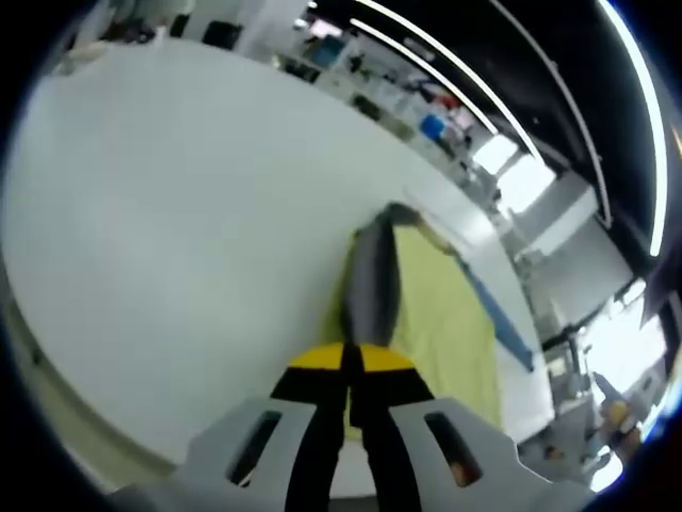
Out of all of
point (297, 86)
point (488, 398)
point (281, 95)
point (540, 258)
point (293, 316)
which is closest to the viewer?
point (293, 316)

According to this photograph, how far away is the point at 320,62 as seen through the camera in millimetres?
1666

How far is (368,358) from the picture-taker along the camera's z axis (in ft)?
0.299

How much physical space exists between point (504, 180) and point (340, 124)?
6.912m

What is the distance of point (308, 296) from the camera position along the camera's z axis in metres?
0.224

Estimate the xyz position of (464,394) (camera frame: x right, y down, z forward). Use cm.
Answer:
(16.3, 20.7, 24.7)

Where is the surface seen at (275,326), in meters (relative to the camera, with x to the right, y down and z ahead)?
(-0.065, 0.068, 0.184)

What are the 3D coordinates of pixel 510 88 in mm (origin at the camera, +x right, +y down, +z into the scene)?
(3487, -3504, 3000)

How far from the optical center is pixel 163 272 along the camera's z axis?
0.145 meters

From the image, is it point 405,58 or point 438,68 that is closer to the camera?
point 438,68

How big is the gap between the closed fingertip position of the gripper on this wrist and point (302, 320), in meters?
0.090

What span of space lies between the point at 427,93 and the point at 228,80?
6.508m

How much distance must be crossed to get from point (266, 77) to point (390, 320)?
891 mm

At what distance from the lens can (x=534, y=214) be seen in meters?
3.497

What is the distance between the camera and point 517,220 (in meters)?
3.904

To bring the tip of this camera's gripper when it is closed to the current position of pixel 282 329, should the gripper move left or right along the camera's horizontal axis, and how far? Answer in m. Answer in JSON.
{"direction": "left", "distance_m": 0.057}

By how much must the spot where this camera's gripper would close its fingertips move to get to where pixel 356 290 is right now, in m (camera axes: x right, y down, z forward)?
(0.008, -0.015, 0.072)

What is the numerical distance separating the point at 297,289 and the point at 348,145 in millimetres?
460

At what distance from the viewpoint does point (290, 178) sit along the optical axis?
32.4 cm

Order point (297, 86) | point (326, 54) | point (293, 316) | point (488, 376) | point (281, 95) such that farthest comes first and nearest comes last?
point (326, 54), point (297, 86), point (281, 95), point (488, 376), point (293, 316)

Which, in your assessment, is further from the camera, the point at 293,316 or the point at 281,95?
the point at 281,95

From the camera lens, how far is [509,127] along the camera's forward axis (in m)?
5.041

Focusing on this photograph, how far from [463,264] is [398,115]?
2208 millimetres

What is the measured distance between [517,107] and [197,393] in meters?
6.381

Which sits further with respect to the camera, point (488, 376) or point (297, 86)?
point (297, 86)

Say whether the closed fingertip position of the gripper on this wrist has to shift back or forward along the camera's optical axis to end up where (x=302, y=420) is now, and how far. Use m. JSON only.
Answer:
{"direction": "back", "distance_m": 0.067}

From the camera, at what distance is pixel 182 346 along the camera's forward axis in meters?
0.125
